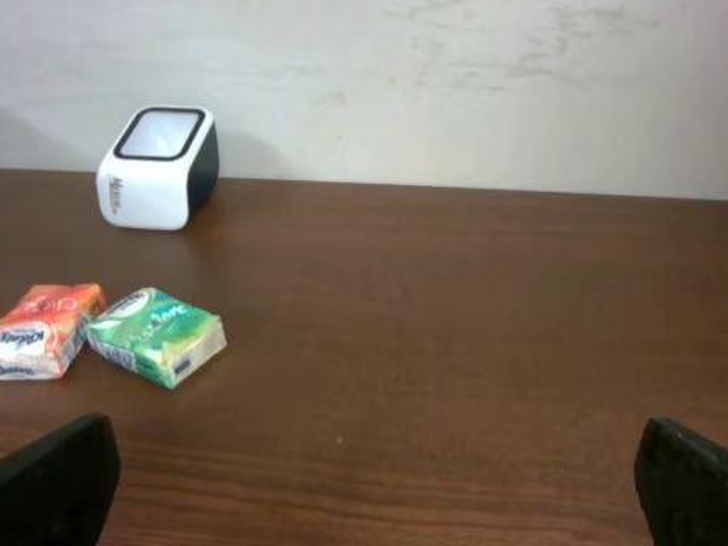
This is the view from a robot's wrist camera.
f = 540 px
What's the spacing between the jaw tips and the orange snack packet at pixel (27, 348)? Report lengths in meters. Answer in JSON.
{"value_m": 0.322}
